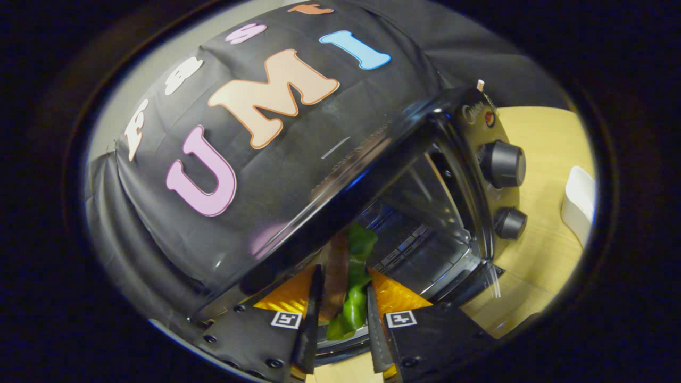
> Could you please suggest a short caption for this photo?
Gripper reaching into a toaster oven
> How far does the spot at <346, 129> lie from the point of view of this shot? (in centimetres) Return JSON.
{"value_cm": 50.0}
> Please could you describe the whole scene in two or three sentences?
Through a round fisheye view, a black gripper with orange parts and square printed markers holds a green and brown item at the opening of a dark toaster oven with two round knobs. The oven stands on a pale yellow wooden table, with part of a white object at the right. Behind it, black fabric carries colourful cut-out letters, including a large U, M and I.
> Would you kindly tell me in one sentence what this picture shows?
A robotic or hand-held gripper holds something green and brown in front of a small black toaster oven on a light wooden table.
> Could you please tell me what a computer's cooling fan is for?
Keeping its parts from overheating
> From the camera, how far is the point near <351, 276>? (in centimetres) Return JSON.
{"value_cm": 11.1}
